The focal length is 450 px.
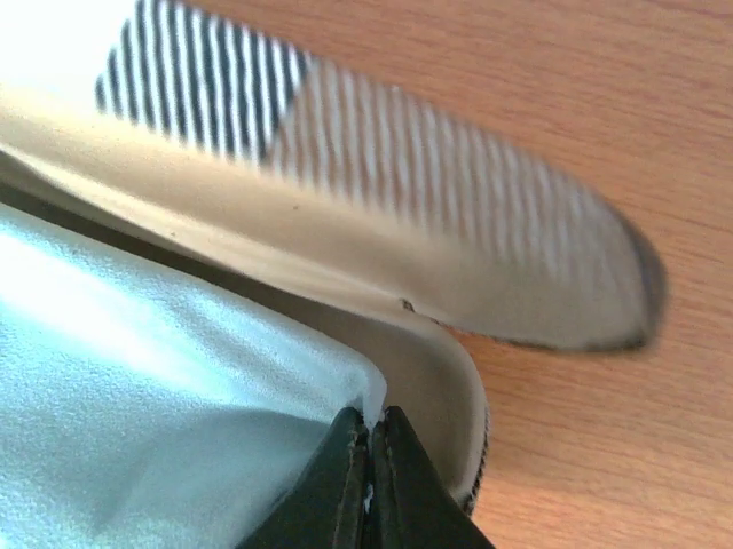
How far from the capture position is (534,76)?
9.9cm

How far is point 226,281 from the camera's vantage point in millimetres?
103

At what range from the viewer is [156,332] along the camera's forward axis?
0.331 ft

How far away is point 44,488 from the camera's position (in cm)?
10.4

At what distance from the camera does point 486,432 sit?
9.9 cm

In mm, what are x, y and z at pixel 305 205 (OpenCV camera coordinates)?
(-13, -14, 93)

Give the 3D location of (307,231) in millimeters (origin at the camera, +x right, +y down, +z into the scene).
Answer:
(-12, -8, 94)

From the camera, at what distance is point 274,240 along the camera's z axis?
0.095m

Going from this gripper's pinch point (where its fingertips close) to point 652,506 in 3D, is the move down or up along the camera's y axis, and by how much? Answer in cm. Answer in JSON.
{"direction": "down", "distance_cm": 2.1}

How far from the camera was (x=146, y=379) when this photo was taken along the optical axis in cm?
10.7

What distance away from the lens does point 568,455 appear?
103 millimetres

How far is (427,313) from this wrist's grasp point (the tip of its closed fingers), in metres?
0.026

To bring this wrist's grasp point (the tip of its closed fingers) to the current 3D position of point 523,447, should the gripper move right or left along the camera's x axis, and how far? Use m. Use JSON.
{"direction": "right", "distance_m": 0.035}

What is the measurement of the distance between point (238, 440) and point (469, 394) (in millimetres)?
53

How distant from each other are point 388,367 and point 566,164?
0.060 meters

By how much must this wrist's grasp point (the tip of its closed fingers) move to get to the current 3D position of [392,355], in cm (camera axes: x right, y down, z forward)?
(0.4, -1.5, 0.2)

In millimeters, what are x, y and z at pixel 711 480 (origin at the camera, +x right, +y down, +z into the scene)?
(77, 47, 99)

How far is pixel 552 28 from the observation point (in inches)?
3.85

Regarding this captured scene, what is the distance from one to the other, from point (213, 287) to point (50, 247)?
3.8 cm

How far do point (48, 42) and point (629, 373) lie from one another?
145mm

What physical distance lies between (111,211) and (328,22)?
2.61 inches

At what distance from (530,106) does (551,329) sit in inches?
1.95
